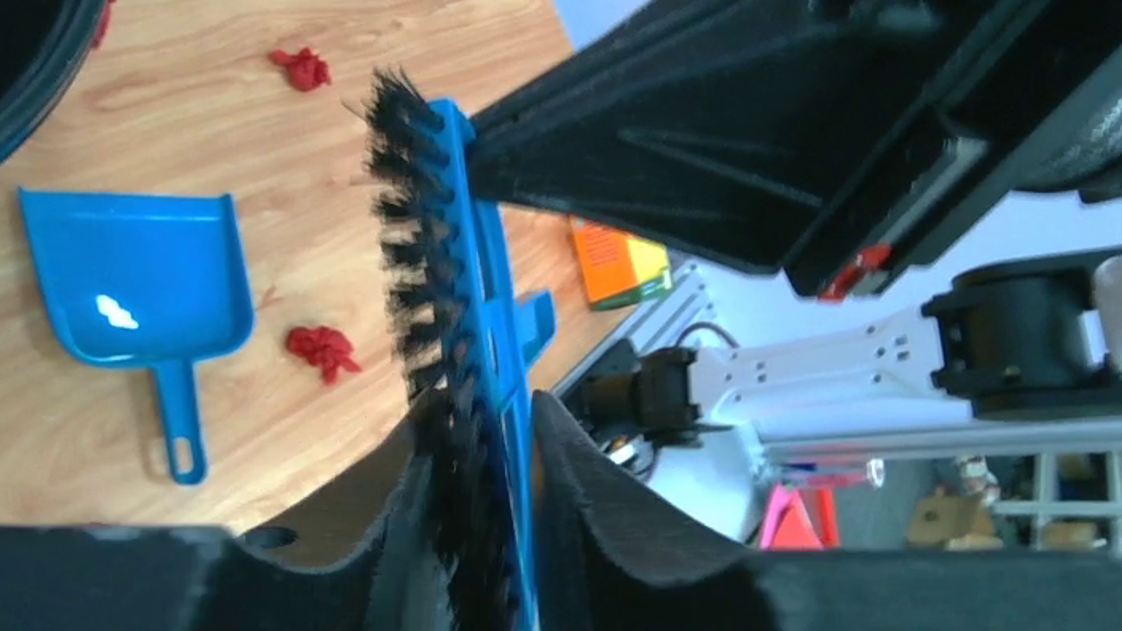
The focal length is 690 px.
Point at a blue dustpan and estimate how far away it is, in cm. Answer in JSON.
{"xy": [136, 255], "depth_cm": 42.5}
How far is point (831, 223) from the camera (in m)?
0.153
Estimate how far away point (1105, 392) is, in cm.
38.0
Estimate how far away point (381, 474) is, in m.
0.095
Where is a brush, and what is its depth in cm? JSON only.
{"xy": [474, 335], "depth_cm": 12.6}
